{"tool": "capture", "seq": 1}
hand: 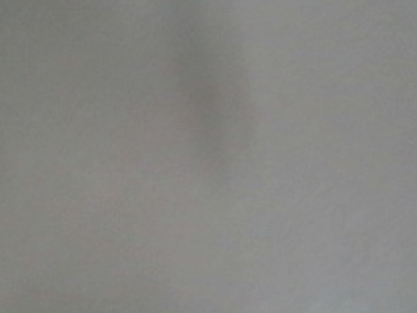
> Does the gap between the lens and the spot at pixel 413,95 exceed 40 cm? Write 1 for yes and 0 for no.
0
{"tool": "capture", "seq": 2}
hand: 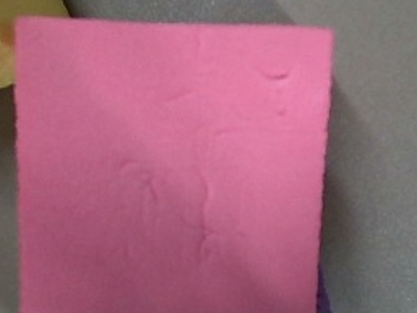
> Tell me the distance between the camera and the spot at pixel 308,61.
~11.5 cm
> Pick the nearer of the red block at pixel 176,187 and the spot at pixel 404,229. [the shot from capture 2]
the red block at pixel 176,187
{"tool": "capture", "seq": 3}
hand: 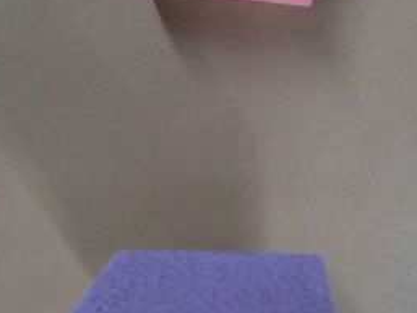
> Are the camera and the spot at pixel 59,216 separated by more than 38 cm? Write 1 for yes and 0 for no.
0
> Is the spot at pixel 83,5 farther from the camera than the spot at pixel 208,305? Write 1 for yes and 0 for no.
1
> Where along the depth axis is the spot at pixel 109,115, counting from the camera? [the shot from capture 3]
~23.9 cm
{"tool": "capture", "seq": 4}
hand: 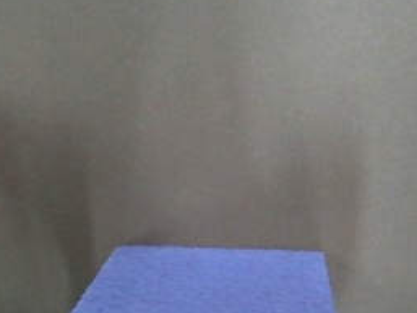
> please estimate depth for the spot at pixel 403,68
~17.3 cm
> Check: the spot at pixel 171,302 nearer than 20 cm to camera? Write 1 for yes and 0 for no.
1
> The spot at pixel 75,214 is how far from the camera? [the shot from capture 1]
~27.6 cm
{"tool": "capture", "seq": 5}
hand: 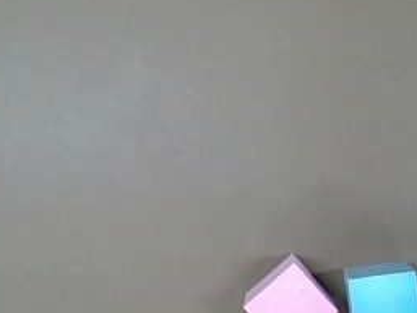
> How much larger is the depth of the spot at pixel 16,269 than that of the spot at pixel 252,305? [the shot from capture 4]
~4.8 cm
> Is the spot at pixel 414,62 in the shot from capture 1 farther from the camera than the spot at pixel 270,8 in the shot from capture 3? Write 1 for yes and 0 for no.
1
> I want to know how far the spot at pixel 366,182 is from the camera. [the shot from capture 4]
~17.8 cm
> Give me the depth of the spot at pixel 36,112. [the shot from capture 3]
~24.3 cm
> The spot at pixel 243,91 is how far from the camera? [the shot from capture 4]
~17.7 cm
